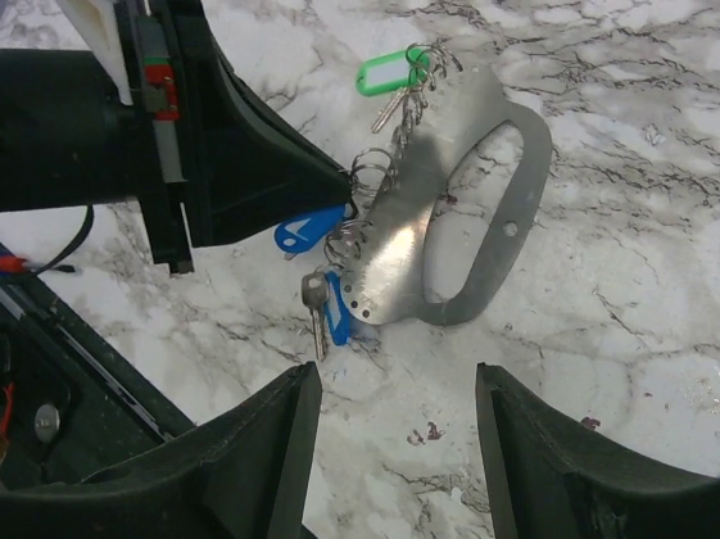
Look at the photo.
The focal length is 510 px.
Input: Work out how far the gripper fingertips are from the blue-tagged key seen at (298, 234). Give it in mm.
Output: 159 mm
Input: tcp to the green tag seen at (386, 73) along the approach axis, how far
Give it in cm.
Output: 22 cm
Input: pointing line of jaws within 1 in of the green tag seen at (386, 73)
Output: yes
